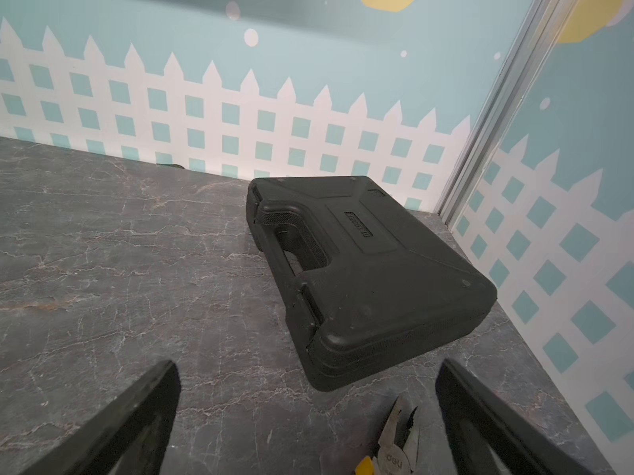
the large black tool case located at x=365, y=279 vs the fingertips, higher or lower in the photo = higher
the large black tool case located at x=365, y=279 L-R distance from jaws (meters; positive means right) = 0.048
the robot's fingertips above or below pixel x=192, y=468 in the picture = above
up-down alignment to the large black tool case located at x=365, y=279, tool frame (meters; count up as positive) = -0.048
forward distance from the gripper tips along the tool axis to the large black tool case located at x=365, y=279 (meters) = 0.124
